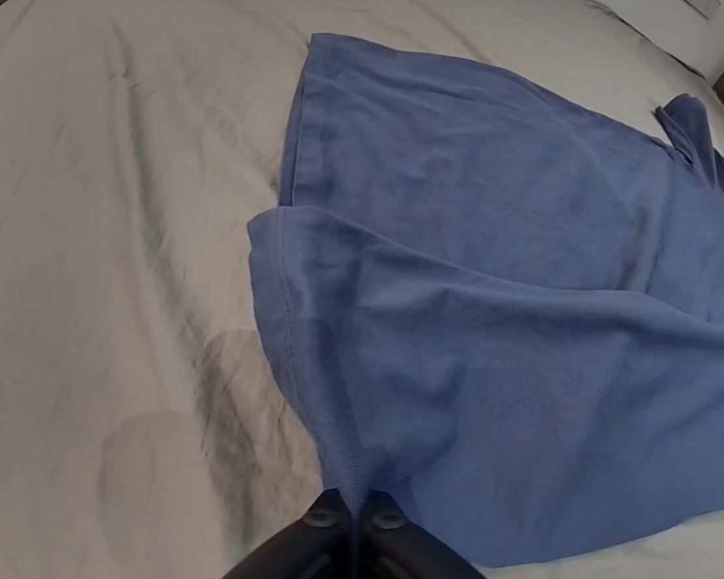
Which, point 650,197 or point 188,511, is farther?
point 650,197

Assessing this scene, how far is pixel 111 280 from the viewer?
0.541 feet

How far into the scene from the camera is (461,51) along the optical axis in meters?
0.328

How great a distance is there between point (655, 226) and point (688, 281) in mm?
54

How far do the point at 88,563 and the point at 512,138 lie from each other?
1.231 ft

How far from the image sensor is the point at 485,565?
13.3 centimetres

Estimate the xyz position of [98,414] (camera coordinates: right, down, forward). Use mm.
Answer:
(-121, 54, 136)

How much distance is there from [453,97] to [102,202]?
265mm

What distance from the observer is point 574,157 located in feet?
0.896

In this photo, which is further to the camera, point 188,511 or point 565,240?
point 565,240

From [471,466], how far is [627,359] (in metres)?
0.117

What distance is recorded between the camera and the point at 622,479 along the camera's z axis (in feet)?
0.512

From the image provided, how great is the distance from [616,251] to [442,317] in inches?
6.31

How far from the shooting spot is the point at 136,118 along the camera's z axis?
0.716 ft

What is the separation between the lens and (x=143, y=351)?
0.153 meters

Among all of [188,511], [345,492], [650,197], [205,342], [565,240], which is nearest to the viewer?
[345,492]

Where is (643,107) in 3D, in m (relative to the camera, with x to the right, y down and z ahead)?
(0.407, -0.278, 0.406)

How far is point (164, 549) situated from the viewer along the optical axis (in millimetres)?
117

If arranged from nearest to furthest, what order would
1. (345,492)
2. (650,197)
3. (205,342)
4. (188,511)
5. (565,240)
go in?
(345,492), (188,511), (205,342), (565,240), (650,197)

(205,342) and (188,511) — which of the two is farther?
(205,342)

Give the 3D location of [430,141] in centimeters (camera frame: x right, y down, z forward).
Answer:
(4.6, -10.2, 24.3)

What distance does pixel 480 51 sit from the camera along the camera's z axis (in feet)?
1.112

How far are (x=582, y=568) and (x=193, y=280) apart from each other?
252mm
